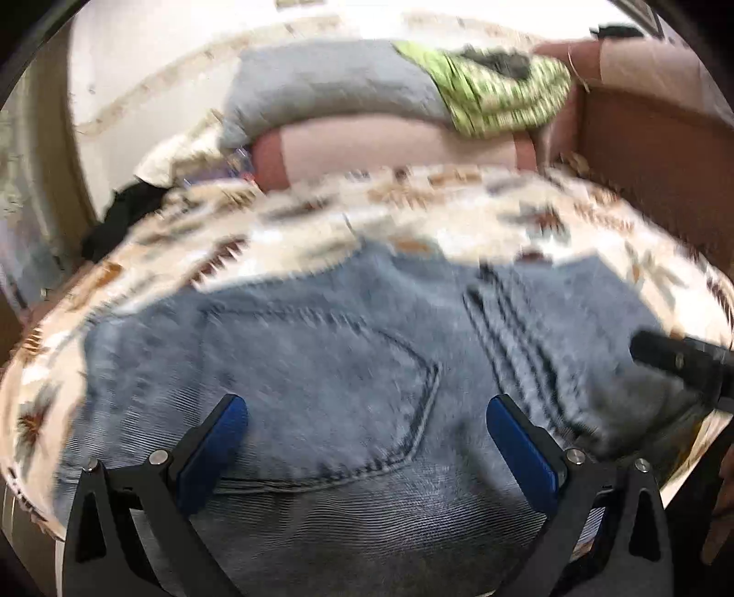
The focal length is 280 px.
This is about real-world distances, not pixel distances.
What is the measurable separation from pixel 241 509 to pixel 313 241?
0.305 meters

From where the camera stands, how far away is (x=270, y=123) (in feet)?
1.887

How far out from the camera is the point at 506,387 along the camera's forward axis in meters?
0.138

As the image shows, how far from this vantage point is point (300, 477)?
0.351ft

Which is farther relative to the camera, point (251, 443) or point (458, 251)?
point (458, 251)

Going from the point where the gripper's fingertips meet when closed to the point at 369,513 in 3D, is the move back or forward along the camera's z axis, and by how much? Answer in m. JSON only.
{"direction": "back", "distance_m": 0.036}

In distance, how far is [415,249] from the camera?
0.302 m

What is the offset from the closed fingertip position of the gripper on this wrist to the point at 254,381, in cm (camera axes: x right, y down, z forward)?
(-5.7, -0.1, 0.4)

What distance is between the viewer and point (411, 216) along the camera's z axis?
0.377 meters

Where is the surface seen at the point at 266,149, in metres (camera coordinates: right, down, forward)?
(-0.259, -0.433, 0.609)

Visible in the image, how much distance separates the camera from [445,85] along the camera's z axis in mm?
496

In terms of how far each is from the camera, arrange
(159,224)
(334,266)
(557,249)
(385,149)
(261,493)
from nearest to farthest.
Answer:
1. (261,493)
2. (334,266)
3. (557,249)
4. (159,224)
5. (385,149)

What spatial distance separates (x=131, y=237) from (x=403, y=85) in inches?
30.91

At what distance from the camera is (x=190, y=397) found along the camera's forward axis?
120mm

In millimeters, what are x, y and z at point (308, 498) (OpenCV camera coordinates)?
(-24, 78, 100)

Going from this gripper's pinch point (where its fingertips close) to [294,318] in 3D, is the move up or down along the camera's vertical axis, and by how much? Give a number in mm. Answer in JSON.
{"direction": "up", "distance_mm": 33}

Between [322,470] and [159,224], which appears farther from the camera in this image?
[159,224]

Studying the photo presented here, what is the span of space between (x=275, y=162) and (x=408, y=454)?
723 millimetres

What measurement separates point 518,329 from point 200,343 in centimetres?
19.8

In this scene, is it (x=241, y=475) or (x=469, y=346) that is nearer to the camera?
(x=241, y=475)

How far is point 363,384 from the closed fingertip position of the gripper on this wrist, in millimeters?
12

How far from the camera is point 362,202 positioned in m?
0.442

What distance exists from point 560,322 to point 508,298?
0.043 metres

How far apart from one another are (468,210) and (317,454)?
390 millimetres

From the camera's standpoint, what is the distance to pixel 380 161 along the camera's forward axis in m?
0.636

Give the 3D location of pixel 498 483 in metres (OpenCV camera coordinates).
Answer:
(0.058, 0.073, 0.097)

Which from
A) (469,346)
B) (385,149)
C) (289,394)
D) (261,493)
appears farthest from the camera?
(385,149)
